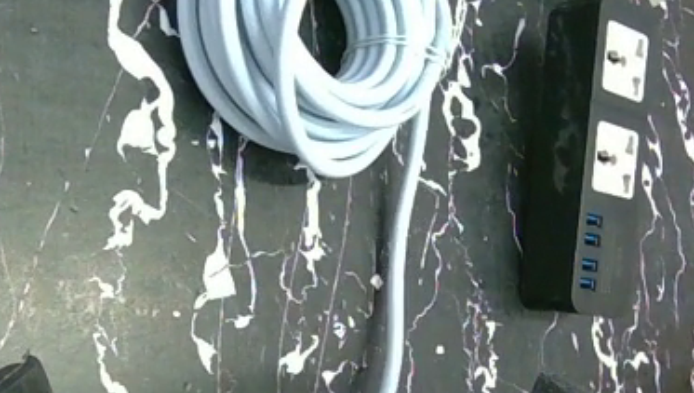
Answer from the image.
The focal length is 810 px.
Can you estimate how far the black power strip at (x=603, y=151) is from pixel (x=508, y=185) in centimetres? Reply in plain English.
The black power strip at (x=603, y=151) lies at a distance from pixel (x=508, y=185) of about 4.8cm.
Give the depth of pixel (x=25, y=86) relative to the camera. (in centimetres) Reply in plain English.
Pixel (x=25, y=86) has a depth from the camera of 27.1cm.
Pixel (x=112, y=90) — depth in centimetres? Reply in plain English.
The camera is separated from pixel (x=112, y=90) by 29.2cm.
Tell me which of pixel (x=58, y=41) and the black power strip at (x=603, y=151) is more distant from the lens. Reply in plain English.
Depth comparison of pixel (x=58, y=41) and the black power strip at (x=603, y=151): the farther is the black power strip at (x=603, y=151).
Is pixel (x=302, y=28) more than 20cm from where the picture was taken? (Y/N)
Y
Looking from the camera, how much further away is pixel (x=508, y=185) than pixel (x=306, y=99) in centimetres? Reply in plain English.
Along the optical axis, pixel (x=508, y=185) is offset behind pixel (x=306, y=99) by 13.3cm.
